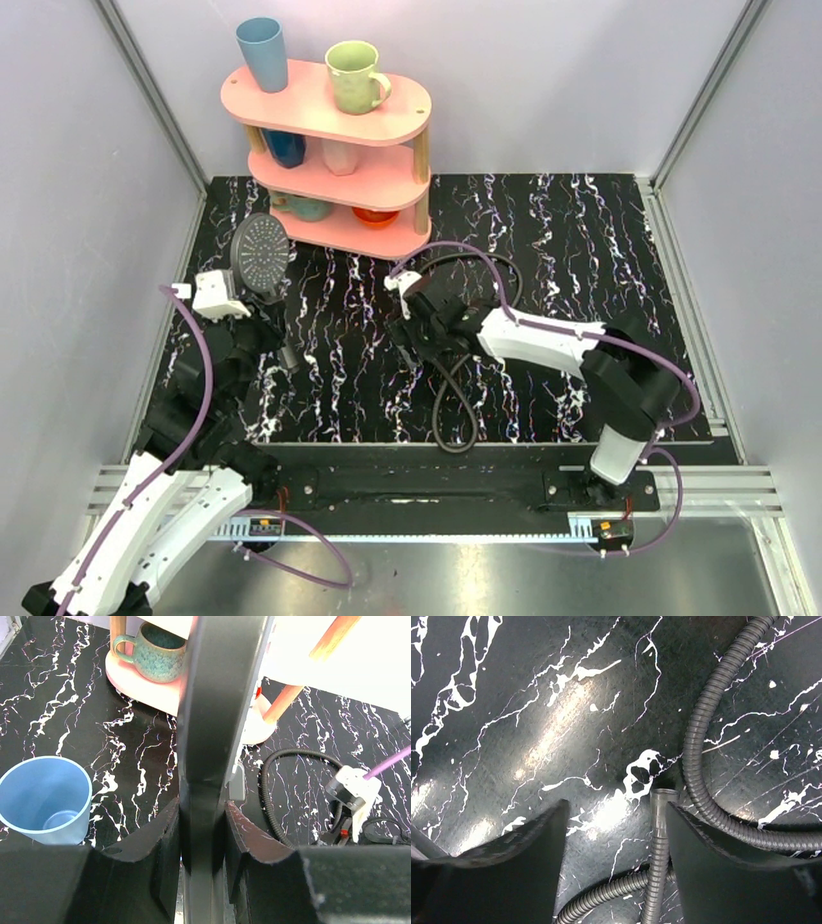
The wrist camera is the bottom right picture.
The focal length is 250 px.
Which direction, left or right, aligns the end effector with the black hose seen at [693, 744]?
right
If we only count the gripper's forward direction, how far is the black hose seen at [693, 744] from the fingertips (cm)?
4.4
